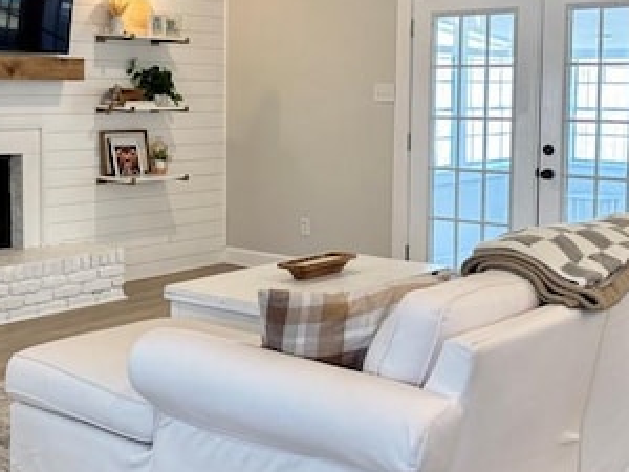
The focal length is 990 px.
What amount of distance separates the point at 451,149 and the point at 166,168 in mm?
1961

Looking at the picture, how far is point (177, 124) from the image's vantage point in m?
6.96

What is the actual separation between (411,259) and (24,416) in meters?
3.55

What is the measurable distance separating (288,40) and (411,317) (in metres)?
4.70

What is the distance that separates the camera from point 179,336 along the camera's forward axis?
2.69m

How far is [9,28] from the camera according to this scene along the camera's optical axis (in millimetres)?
5636

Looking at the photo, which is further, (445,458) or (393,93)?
(393,93)

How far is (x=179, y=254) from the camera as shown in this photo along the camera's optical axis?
23.2 feet

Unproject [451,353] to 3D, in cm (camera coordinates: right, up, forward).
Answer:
(31, -27, 231)

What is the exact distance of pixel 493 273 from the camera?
2802 mm

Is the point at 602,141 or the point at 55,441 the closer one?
the point at 55,441

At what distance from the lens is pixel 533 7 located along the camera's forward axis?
18.7 feet

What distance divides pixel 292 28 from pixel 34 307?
103 inches

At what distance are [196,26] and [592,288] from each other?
4736 mm

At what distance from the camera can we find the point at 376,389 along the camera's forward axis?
91.0 inches

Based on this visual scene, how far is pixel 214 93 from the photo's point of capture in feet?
23.6

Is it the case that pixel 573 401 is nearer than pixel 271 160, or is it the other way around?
pixel 573 401

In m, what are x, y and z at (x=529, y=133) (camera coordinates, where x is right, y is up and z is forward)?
(1.24, 0.60, 5.78)

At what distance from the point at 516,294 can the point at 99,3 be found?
4393 mm

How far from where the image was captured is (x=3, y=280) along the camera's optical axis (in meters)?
5.46

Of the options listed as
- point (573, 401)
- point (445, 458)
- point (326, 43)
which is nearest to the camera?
point (445, 458)

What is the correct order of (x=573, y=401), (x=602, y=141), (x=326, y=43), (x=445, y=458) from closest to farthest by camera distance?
1. (x=445, y=458)
2. (x=573, y=401)
3. (x=602, y=141)
4. (x=326, y=43)

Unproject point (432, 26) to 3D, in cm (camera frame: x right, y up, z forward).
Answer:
(74, 131, 615)
